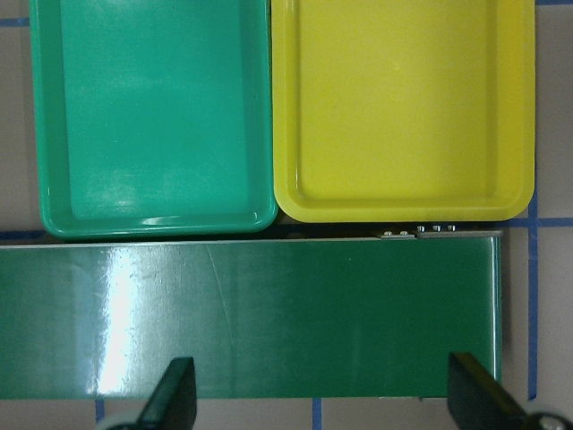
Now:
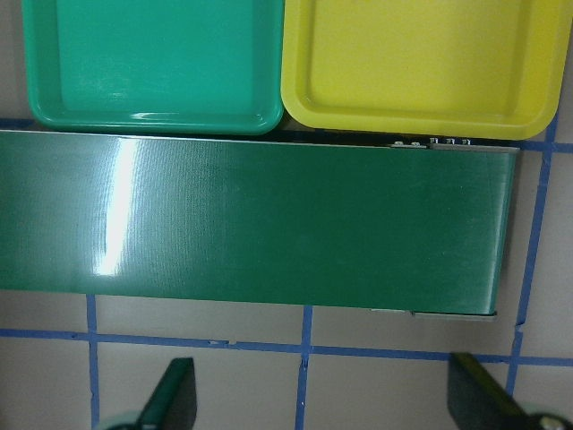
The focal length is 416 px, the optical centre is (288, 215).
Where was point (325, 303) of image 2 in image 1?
[332, 395]
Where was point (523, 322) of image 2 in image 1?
[535, 395]
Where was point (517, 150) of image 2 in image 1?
[501, 232]
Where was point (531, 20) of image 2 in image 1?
[498, 110]
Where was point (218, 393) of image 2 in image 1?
out of view
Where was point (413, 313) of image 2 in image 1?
[420, 399]
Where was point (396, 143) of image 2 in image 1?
[385, 234]
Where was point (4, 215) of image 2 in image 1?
[16, 327]
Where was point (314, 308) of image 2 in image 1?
[323, 401]
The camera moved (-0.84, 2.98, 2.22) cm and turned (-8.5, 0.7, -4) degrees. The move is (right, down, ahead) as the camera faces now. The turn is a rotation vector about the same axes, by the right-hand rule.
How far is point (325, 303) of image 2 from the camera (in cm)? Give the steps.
In image 1: (332, 395)
Lens distortion: small
Corrected for the turn = (332, 395) rotated by (8.5, -0.7, 4) degrees = (315, 328)
Parallax in y = 328 - 303 = 25 px
Pixels from centre = 328 - 215 = 113 px
Depth = (focal length * move down - pixels from centre * move ahead) / parallax = (416 * 2.98 - 113 * 2.22) / 25 = (1239.68 - 250.86) / 25 = 988.82 / 25 = 39.6 cm
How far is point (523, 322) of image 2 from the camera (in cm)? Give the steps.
In image 1: (535, 395)
Lens distortion: small
Corrected for the turn = (535, 395) rotated by (8.5, -0.7, 4) degrees = (505, 340)
Parallax in x = 505 - 523 = -18 px
Pixels from centre = 505 - 288 = 217 px
Depth = (focal length * move right - pixels from centre * move ahead) / parallax = (416 * (-0.84) - 217 * 2.22) / (-18) = (-349.44 - 481.74) / (-18) = -831.18 / (-18) = 46.2 cm
